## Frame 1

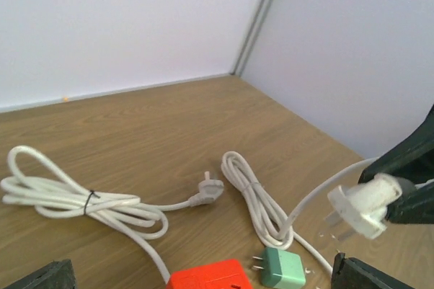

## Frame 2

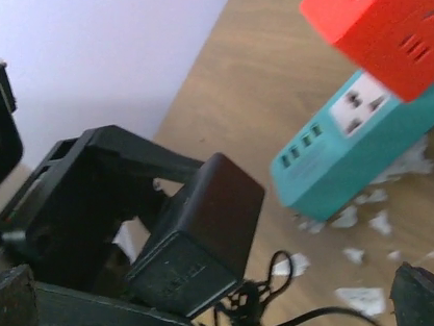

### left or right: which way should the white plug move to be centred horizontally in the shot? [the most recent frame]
left

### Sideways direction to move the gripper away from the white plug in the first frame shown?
left

